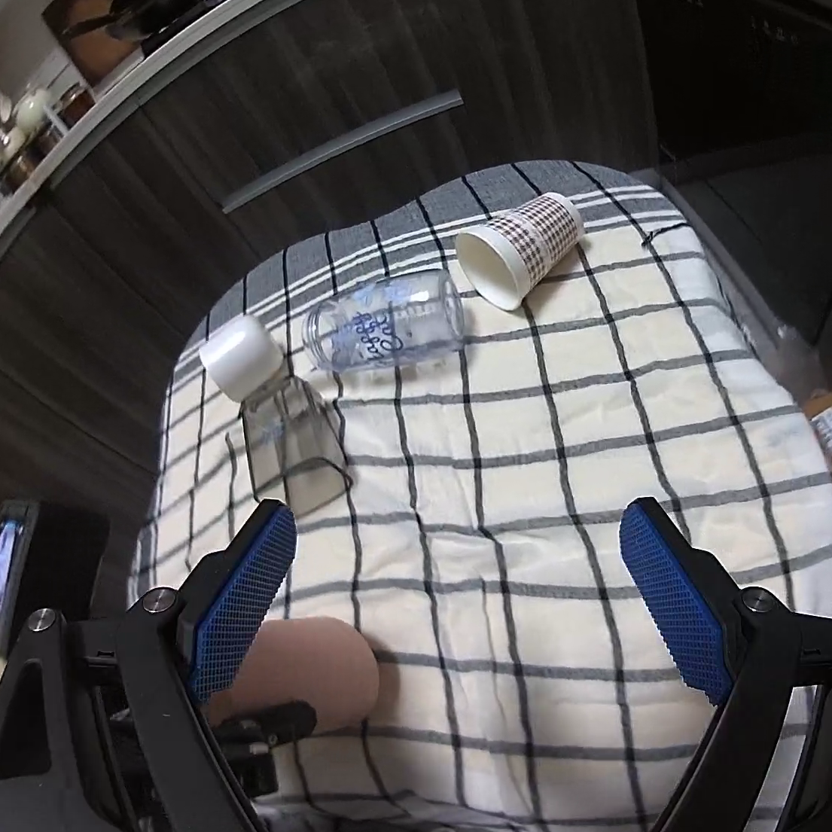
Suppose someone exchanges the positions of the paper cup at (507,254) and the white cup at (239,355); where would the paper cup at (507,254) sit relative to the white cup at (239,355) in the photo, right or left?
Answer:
left
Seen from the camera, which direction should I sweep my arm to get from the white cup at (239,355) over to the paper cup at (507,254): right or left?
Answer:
right
